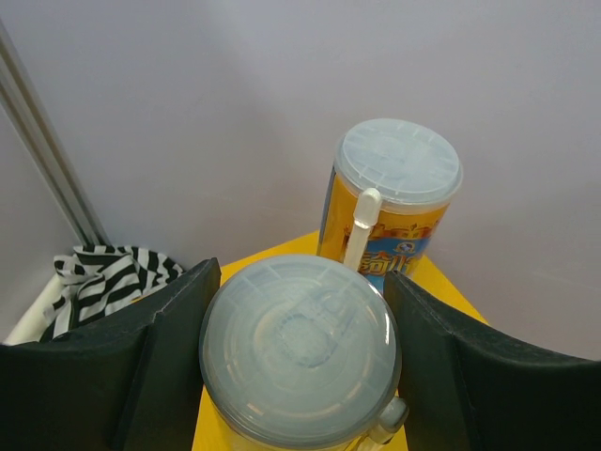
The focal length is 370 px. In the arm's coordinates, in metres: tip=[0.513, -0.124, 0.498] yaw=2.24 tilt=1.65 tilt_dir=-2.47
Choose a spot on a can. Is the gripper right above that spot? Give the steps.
Can: pixel (291, 384)
Going straight down, the gripper lands at: (304, 274)
Offset right in the image ≈ -0.004 m
Offset up in the image ≈ -0.048 m
Image right, in the arm's axes = (cos(yaw), sin(yaw)) = (cos(2.24), sin(2.24)) = (-0.620, 0.784)
Image up, in the arm's axes = (-sin(yaw), cos(yaw)) = (-0.784, -0.620)
Move = offset right · image right + offset up · image up = -0.004 · (-0.620, 0.784) + (-0.048) · (-0.784, -0.620) = (0.040, 0.027) m
New position = tip + move = (0.513, -0.124) + (0.040, 0.027) = (0.553, -0.097) m
Length of the move = √(0.040² + 0.027²) = 0.048 m
Lined up (within 0.02 m)? 0.048 ≥ 0.02, so no
